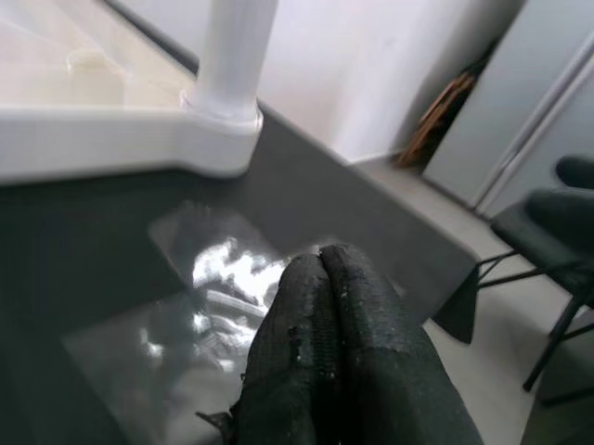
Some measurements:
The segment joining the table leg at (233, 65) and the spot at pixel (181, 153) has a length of 8.0 cm.
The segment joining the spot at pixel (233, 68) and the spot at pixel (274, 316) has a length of 26.8 cm.
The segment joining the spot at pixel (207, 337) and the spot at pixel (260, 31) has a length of 22.4 cm.
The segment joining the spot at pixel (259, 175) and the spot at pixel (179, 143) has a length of 6.8 cm.
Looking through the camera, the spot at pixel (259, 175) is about 31.6 cm away.
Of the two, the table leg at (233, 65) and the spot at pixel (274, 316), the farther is the table leg at (233, 65).
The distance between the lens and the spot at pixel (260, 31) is 28.4 cm.
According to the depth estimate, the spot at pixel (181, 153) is 29.6 cm from the camera.
